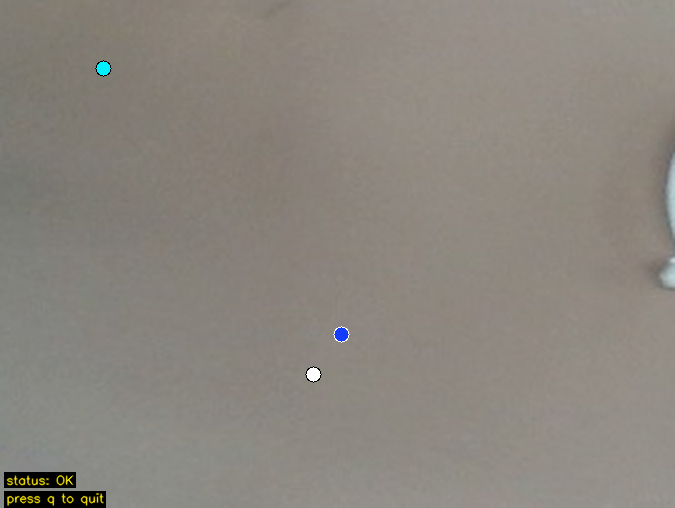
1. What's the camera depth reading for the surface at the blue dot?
Approximately 47.6 cm.
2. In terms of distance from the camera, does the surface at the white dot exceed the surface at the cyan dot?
no
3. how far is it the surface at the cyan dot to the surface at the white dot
Straight line: 21.2 cm.
